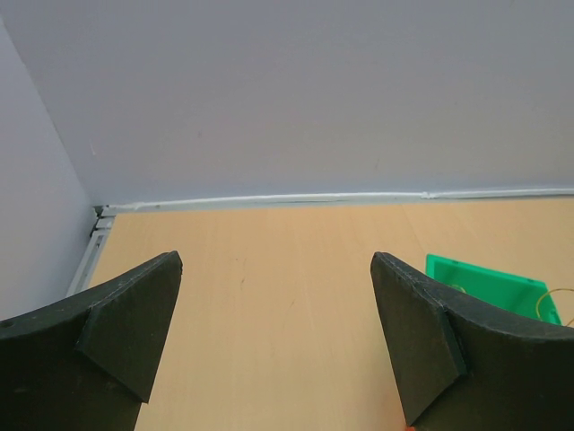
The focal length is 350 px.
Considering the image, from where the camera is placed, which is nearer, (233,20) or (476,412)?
(476,412)

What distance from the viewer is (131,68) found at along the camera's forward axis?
476 mm

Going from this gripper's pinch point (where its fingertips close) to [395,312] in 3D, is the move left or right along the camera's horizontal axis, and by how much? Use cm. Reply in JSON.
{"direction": "right", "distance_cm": 4.2}

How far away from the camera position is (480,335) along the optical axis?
0.222 ft

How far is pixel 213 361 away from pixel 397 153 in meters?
0.45

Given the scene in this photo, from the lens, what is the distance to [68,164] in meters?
0.55

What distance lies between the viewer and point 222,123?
1.787 feet

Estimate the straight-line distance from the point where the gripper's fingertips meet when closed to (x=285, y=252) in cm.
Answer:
40.2

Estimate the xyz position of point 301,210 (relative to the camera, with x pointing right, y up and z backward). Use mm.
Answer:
(22, 18, -623)

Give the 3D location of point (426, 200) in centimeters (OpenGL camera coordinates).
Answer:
(25.9, 3.8, -66.2)

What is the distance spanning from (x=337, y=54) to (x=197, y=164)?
28.2cm

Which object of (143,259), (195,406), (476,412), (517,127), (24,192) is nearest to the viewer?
(476,412)

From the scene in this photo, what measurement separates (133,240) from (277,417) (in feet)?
1.16

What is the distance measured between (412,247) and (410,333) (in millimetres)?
487

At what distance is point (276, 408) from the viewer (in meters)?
0.38

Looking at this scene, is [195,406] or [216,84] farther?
[216,84]

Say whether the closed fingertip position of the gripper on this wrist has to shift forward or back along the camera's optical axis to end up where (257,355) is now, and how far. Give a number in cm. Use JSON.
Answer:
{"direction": "forward", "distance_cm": 27.6}

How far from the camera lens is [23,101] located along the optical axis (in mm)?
452

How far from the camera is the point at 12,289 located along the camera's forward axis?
41.5 cm

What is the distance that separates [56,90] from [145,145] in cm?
13.7

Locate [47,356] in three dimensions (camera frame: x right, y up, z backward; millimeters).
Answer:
(-48, -27, -69)

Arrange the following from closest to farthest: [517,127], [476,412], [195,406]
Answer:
[476,412] < [195,406] < [517,127]

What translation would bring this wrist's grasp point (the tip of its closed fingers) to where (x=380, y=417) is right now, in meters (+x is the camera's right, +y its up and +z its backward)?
(0.105, -0.198, -0.228)

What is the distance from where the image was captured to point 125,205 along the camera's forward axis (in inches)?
24.81

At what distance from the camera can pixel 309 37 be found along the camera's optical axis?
18.41 inches

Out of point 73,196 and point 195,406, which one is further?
point 73,196

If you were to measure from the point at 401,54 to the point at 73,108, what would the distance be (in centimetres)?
47.7
